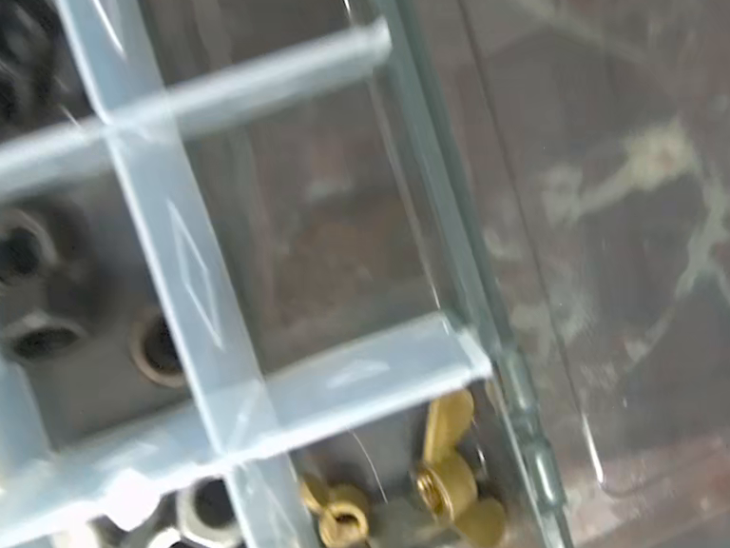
Which is more close to camera, the surface at x=720, y=28 or the surface at x=358, y=414?

the surface at x=358, y=414

Can you tell if the surface at x=177, y=538 is closer to the camera than the surface at x=300, y=403? Return a boolean.

false

Is the surface at x=356, y=173 nearer to the camera than the surface at x=192, y=348, or the other way round?

the surface at x=192, y=348

